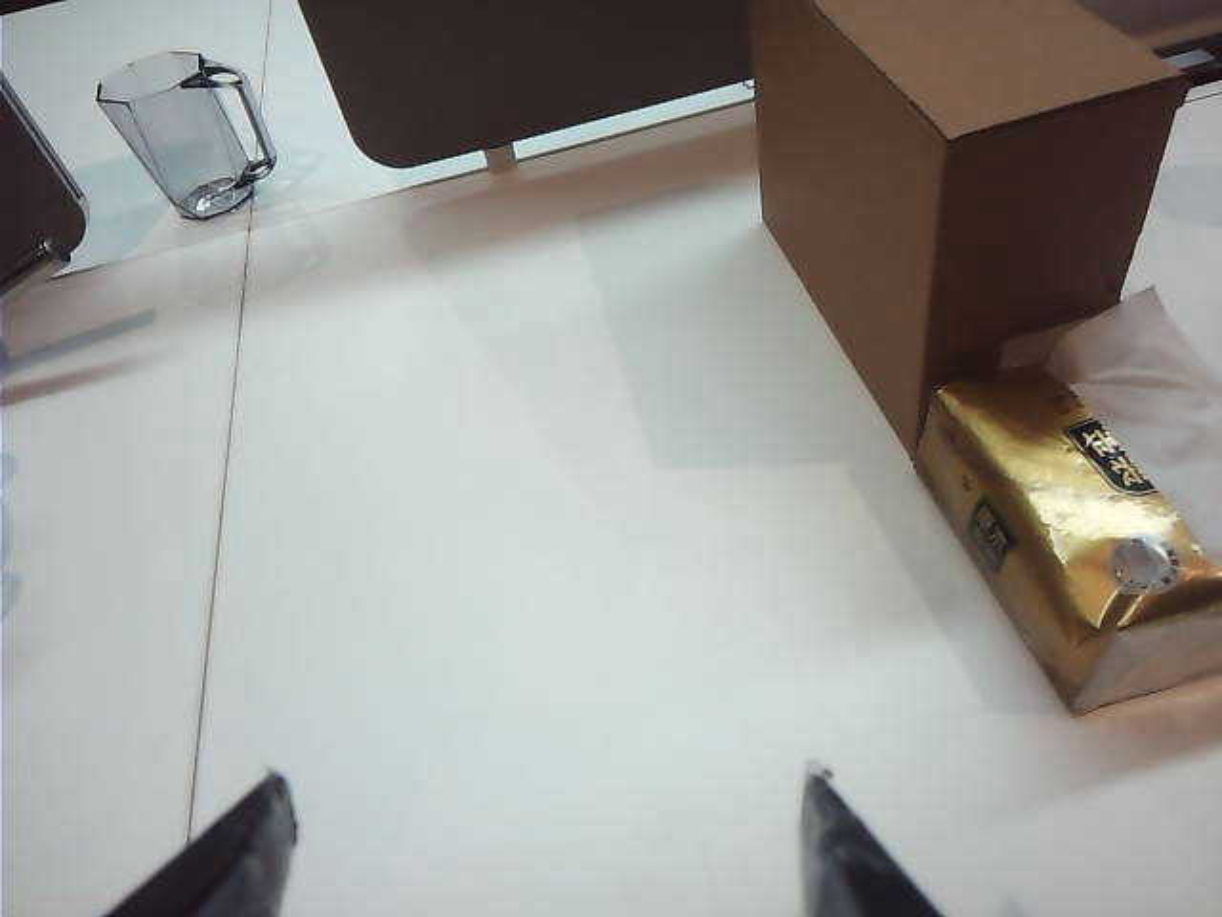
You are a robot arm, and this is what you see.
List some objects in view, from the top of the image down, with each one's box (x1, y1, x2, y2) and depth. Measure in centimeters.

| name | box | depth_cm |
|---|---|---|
| brown cardboard box | [752, 0, 1188, 453] | 31.7 |
| black desk divider panel | [300, 0, 750, 166] | 62.0 |
| black desk divider panel | [0, 73, 86, 296] | 57.1 |
| gold tissue pack | [916, 369, 1222, 713] | 30.9 |

